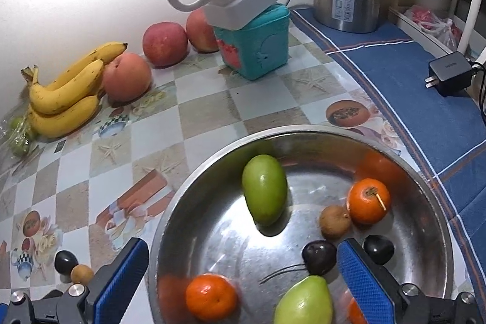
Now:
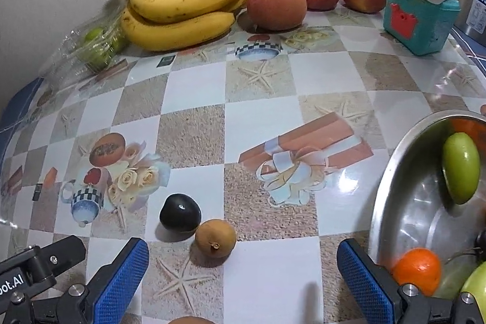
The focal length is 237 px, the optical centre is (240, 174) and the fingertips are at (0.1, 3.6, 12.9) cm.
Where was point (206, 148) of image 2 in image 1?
[79, 215]
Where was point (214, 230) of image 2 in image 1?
[77, 272]
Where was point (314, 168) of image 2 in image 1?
[137, 219]
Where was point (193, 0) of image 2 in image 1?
[65, 93]
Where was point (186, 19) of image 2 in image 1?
[66, 109]
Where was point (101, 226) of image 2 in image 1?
[34, 279]
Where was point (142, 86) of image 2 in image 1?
[46, 171]
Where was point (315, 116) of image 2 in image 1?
[141, 176]
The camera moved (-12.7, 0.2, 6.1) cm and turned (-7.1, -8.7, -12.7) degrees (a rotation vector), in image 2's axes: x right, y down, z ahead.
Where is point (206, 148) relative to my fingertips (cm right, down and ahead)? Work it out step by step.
Same point in image 1: (79, 215)
Lens distortion: too large to triangulate
Estimated depth ≈ 19.8 cm
Right of the camera = (x - centre x) × depth / focal length = (206 - 240) × 19.8 / 237 = -2.8 cm
Down from the camera = (y - centre y) × depth / focal length = (148 - 174) × 19.8 / 237 = -2.2 cm
Offset = (right, down, depth) - fingertips = (-2.8, -2.2, 19.8) - (0.1, 3.6, 12.9) = (-2.9, -5.8, 6.9) cm
Between the fingers? no
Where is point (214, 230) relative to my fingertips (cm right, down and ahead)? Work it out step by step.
Same point in image 1: (77, 272)
Lens distortion: too large to triangulate
Estimated depth ≈ 14.4 cm
Right of the camera ≈ -1.7 cm
Down from the camera ≈ 3.5 cm
Offset = (right, down, depth) - fingertips = (-1.7, 3.5, 14.4) - (0.1, 3.6, 12.9) = (-1.8, -0.1, 1.5) cm
Between the fingers? maybe
